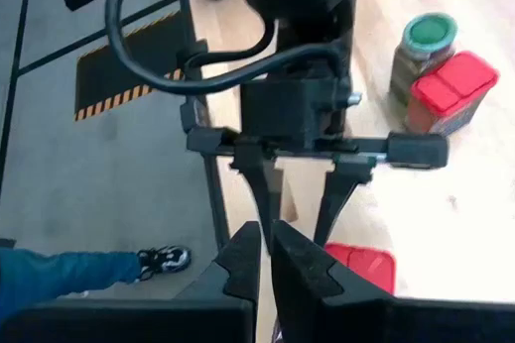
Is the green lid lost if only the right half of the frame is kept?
no
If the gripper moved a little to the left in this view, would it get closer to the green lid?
no
